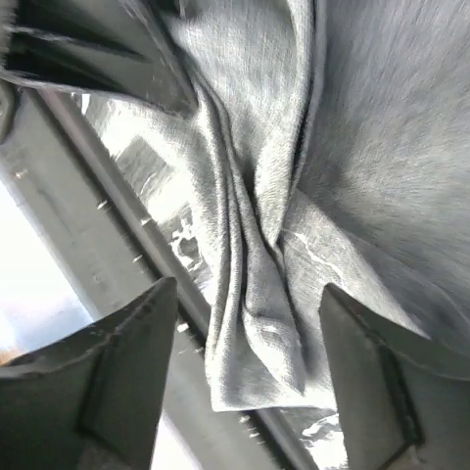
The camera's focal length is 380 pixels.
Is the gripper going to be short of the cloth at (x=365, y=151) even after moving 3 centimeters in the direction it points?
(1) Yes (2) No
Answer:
1
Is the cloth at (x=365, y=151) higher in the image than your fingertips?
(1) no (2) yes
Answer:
2
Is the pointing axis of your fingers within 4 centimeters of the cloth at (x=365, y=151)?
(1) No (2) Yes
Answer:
1
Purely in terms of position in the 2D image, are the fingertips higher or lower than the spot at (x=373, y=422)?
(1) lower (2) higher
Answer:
2
